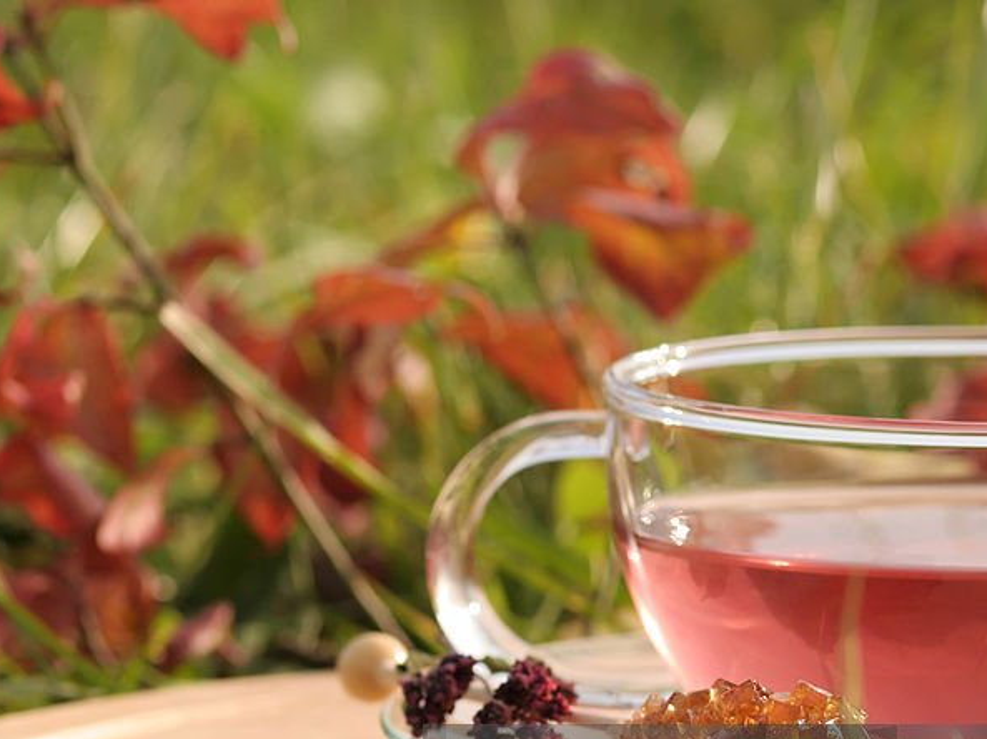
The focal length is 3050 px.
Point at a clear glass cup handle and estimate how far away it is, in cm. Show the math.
Position in the image: (465, 525)
Edges: (465, 649), (533, 415)
Span in pixels = √((533 − 465)² + (649 − 415)²) = 244 px
Real span ≈ 4.3 cm
Depth = focal length × real span ÷ span in pixels = 3050 × 4.3 ÷ 244 = 53.8 cm
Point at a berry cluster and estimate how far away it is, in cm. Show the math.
Position in the image: (496, 711)
Edges: (405, 696), (576, 694)
Span in pixels = √((576 − 405)² + (696 − 694)²) = 171 px
Real span ≈ 2.8 cm
Depth = focal length × real span ÷ span in pixels = 3050 × 2.8 ÷ 171 = 49.9 cm
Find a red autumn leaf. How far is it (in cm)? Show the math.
Position in the image: (573, 138)
Edges: (458, 157), (679, 125)
Span in pixels = √((679 − 458)² + (157 − 125)²) = 223 px
Real span ≈ 4.7 cm
Depth = focal length × real span ÷ span in pixels = 3050 × 4.7 ÷ 223 = 64.3 cm
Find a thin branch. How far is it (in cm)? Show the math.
Position in the image: (162, 295)
Edges: (24, 35), (391, 633)
Span in pixels = √((391 − 24)² + (633 − 35)²) = 702 px
Real span ≈ 14.4 cm
Depth = focal length × real span ÷ span in pixels = 3050 × 14.4 ÷ 702 = 62.6 cm
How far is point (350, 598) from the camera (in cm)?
71.7
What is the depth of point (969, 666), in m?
0.47
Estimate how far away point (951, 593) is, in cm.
46.7
